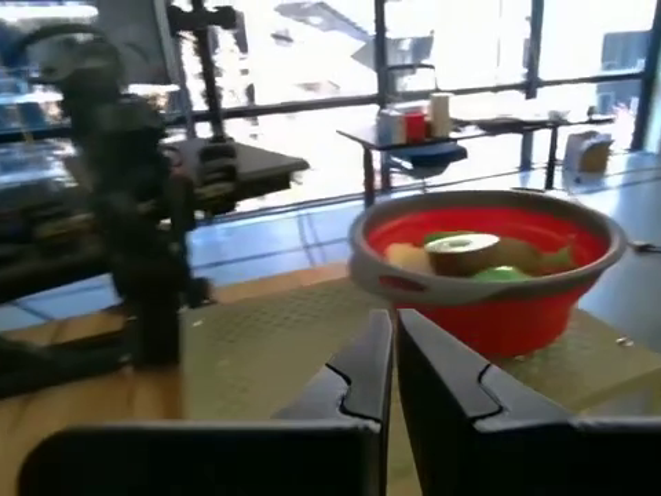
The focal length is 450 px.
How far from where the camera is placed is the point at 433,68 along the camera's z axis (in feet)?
11.872

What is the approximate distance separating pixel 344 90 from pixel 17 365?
3384mm

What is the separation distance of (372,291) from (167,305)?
0.409 meters

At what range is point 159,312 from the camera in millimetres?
590

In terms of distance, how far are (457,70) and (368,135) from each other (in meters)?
1.841

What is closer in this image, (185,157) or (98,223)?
(98,223)

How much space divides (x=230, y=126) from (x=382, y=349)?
363.1 centimetres

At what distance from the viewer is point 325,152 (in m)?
3.714

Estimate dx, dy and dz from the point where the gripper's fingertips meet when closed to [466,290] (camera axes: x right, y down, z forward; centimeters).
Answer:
(6.0, 0.5, 13.9)

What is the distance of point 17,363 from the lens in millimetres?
555

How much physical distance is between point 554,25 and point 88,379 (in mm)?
4586

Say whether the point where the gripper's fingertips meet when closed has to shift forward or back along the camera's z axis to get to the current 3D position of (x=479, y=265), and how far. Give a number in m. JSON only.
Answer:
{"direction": "forward", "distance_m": 0.181}

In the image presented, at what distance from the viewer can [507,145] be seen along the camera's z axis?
3.812 meters

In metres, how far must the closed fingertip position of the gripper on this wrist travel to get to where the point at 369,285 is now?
0.160

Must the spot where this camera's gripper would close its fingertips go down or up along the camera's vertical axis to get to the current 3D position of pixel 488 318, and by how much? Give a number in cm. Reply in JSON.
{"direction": "down", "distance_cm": 2.6}

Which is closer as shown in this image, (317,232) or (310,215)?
(317,232)

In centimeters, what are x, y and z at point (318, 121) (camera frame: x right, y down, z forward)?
(-8.9, -102.3, 362.4)

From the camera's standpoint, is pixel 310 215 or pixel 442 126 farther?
pixel 310 215

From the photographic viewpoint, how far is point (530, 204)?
0.393 m

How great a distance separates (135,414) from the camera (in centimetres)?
51.7

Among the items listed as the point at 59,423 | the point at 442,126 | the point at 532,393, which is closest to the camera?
the point at 532,393

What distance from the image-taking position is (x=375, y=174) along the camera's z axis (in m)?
2.639

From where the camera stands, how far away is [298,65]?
344.7 cm

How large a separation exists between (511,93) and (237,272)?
9.645ft

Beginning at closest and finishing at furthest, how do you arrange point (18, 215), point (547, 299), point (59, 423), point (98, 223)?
point (547, 299) → point (98, 223) → point (59, 423) → point (18, 215)

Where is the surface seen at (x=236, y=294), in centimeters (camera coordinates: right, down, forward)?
(-15.6, 7.7, 75.4)

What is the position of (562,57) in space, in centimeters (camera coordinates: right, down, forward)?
(216.5, -178.0, 400.4)
